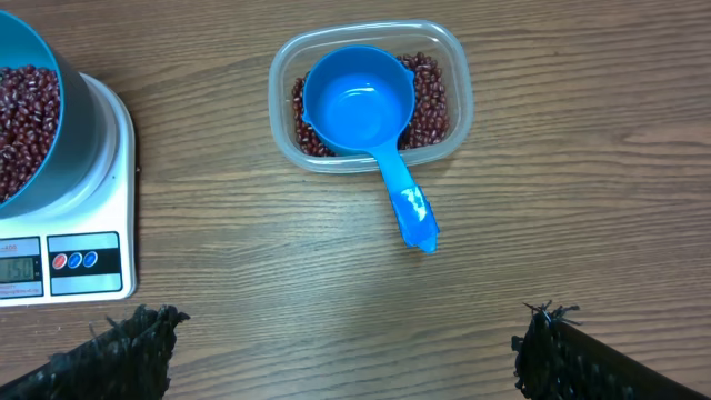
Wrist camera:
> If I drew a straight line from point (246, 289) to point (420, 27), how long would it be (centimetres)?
27.8 centimetres
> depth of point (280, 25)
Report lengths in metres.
0.374 metres
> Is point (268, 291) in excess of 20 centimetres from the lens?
yes
